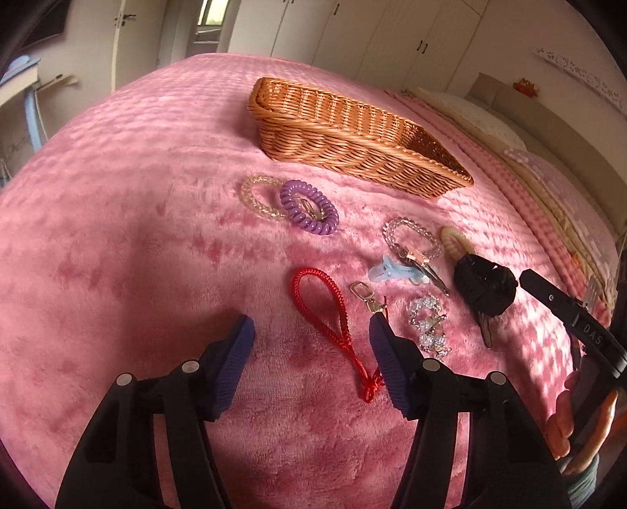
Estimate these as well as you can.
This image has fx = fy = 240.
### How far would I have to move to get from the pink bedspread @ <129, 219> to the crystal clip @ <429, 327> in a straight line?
It comes to 22.8cm.

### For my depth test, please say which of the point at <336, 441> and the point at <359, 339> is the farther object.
The point at <359, 339>, I'd say.

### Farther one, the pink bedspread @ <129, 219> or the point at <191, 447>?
The pink bedspread @ <129, 219>, it's more distant.

